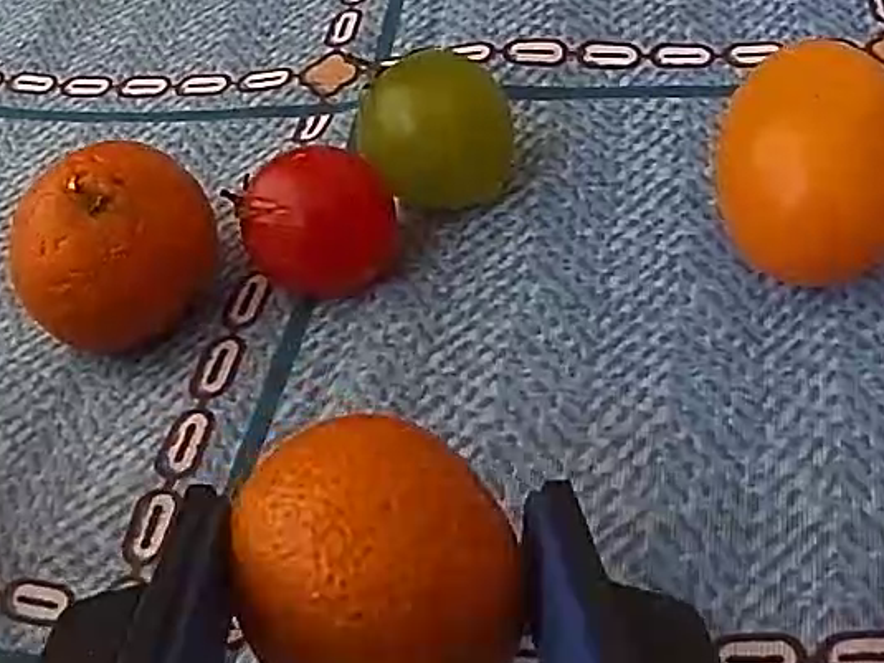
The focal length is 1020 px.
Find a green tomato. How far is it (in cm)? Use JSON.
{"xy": [438, 128], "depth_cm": 17.8}
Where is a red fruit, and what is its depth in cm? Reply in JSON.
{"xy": [319, 217], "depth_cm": 17.3}
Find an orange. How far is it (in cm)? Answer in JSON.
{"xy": [374, 561], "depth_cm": 10.6}
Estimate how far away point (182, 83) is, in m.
0.240
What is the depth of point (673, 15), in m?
0.216
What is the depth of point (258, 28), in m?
0.248
